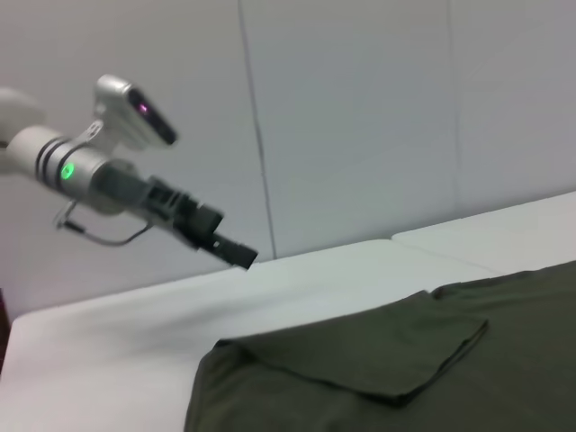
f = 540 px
[request] Pick the farther one: the surface at (497, 112) or the shirt at (386, 359).
[reply] the surface at (497, 112)
[request] quick q: the surface at (500, 145) farther from cam than the surface at (308, 266)? True or false?
[reply] true
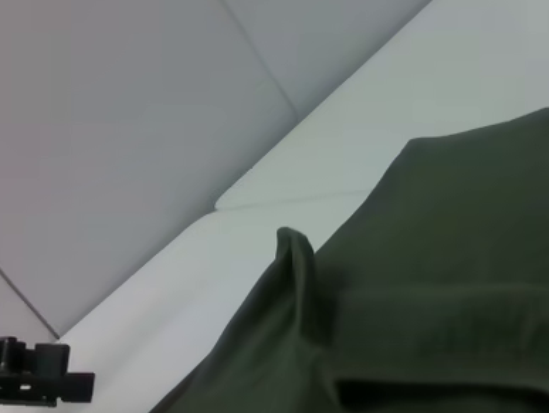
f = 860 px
[request] Pick the farther one: the surface at (341, 234) or the surface at (363, 122).
[reply] the surface at (363, 122)
[request] quick q: the surface at (358, 356) farther from cam than the surface at (416, 61)? True or false?
[reply] false
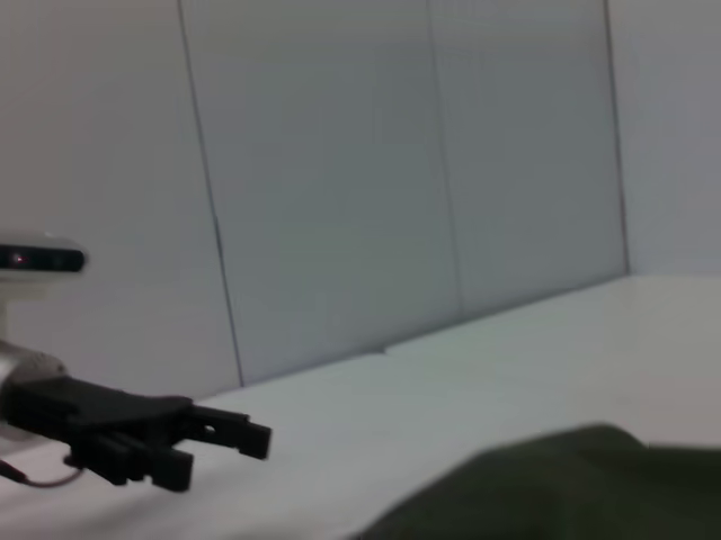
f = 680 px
[request] Pick the farther one: the surface at (643, 357) or the surface at (481, 90).
[reply] the surface at (481, 90)
[request] quick q: the surface at (43, 340) farther from cam than the surface at (544, 181)? True or false?
[reply] false
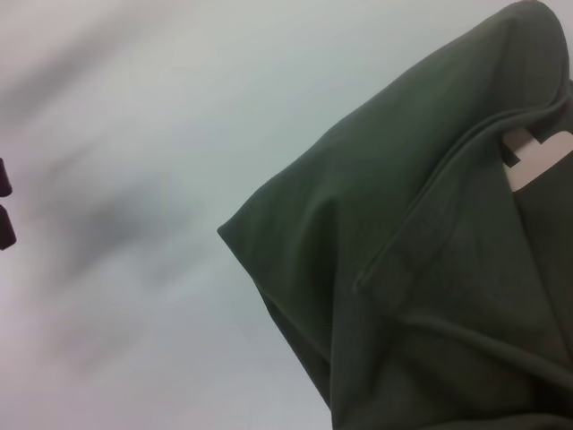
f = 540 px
[request] quick q: the surface at (158, 104) farther from cam than the shirt at (430, 296)? True or false?
[reply] true
